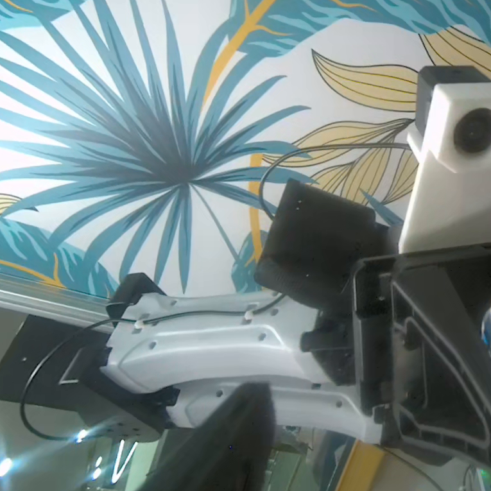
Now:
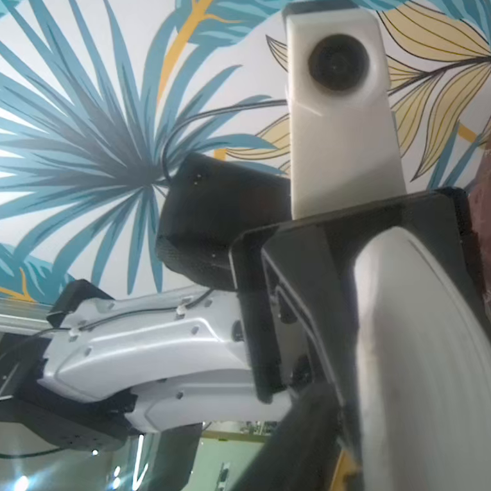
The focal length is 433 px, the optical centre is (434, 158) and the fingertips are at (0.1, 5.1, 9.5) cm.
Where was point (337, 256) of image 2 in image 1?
[467, 298]
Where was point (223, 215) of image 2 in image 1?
[318, 240]
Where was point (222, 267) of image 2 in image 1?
[317, 287]
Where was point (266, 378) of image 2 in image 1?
[370, 393]
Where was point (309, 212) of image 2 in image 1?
[415, 248]
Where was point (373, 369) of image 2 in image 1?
out of view
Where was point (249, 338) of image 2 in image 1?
[363, 356]
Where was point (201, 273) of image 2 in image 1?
[294, 290]
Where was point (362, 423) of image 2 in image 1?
out of view
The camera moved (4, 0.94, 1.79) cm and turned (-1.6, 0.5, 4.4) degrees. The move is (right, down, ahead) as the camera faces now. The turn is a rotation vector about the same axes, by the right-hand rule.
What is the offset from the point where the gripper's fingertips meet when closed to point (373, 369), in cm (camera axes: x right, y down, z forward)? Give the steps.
Match in image 1: out of view, so can't triangulate
Depth by eye ≈ 8.5 cm
Right of the camera ≈ -1.2 cm
Down from the camera ≈ 3.9 cm
Offset = (right, down, depth) − fingertips = (-1.2, 3.9, 8.5) − (0.1, 5.1, 9.5) = (-1.3, -1.2, -1.0) cm
Between the fingers? maybe
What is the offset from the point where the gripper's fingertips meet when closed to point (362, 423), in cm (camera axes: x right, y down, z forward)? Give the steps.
Match in image 1: out of view, so can't triangulate
Depth by eye ≈ 7.9 cm
Right of the camera ≈ -1.3 cm
Down from the camera ≈ 4.5 cm
Offset = (right, down, depth) − fingertips = (-1.3, 4.5, 7.9) − (0.1, 5.1, 9.5) = (-1.4, -0.6, -1.6) cm
Between the fingers? maybe
